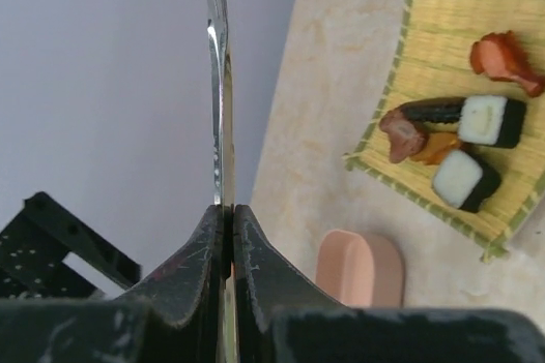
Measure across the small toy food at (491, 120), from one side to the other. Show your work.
Real size ~ 4.0 cm
Edges: (488, 145), (496, 95)
Apparent size = sqrt((496 - 488)**2 + (145 - 95)**2) = 51 px
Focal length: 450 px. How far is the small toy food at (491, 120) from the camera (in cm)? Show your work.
Distance from the camera = focal length * real size / apparent size = 450 * 4.0 / 51 = 35.3 cm
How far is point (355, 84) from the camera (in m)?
0.57
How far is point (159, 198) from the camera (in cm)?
80.1
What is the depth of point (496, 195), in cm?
36.0
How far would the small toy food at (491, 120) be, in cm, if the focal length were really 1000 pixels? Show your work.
Distance from the camera = focal length * real size / apparent size = 1000 * 4.0 / 51 = 78.4 cm
